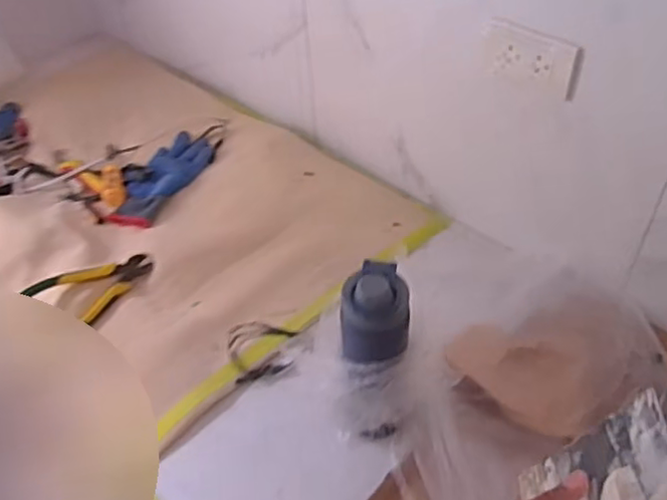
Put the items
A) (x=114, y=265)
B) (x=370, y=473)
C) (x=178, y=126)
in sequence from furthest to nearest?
(x=178, y=126) > (x=114, y=265) > (x=370, y=473)

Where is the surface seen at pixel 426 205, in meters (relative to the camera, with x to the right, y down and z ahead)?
(0.161, -0.077, 1.092)

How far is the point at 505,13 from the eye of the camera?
2.530 feet

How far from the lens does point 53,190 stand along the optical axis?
115.6 cm

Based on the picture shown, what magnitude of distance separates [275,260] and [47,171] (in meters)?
0.511

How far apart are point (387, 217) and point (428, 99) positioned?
20.6 cm

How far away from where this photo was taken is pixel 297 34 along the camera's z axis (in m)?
1.092

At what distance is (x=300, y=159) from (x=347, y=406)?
0.573 metres

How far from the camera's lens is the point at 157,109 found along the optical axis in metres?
1.329

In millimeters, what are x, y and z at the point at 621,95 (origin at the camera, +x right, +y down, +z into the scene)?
(340, -182, 731)

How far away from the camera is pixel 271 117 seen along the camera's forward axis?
127.8cm

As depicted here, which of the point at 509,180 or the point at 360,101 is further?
the point at 360,101

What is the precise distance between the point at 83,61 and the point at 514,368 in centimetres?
118.4

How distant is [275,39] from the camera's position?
1.139m

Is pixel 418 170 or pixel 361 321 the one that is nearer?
pixel 361 321

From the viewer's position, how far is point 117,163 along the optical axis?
1205 millimetres

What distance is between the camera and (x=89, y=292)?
3.111 ft

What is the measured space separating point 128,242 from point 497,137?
23.41 inches

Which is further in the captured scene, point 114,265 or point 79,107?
point 79,107

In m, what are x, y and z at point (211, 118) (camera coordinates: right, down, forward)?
(-0.241, -0.260, 1.278)

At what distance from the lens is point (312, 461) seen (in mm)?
780

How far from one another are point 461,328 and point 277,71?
619 mm

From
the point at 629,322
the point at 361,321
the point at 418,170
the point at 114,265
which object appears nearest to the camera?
the point at 361,321
